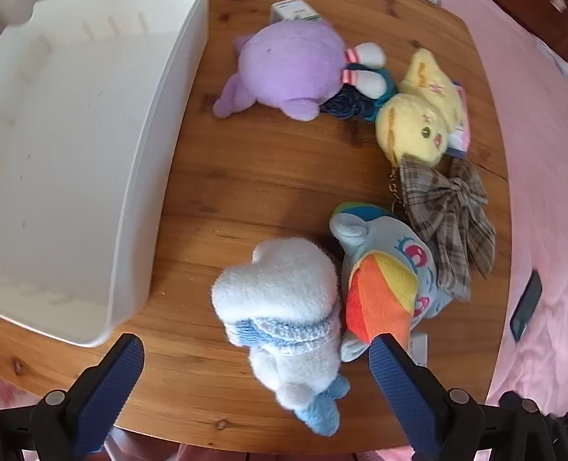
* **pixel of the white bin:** (57, 168)
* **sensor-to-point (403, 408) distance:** 7.7 cm
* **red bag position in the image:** no red bag in this image
